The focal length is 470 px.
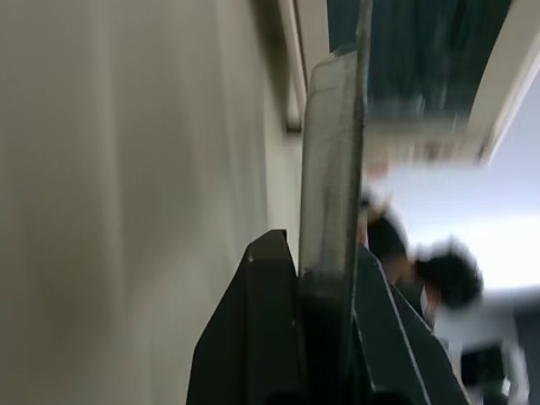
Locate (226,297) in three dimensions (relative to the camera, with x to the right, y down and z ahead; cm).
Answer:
(-0.7, 1.5, 7.1)

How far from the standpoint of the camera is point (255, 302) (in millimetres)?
67

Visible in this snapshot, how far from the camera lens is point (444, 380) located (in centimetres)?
6.1

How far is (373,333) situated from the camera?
2.44 inches

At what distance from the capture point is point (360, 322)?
0.063 m

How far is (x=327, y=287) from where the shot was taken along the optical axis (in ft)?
0.210

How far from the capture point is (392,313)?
2.55 inches

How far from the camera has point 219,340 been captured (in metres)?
0.065

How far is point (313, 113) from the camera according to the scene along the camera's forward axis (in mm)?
72

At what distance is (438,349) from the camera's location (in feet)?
0.207
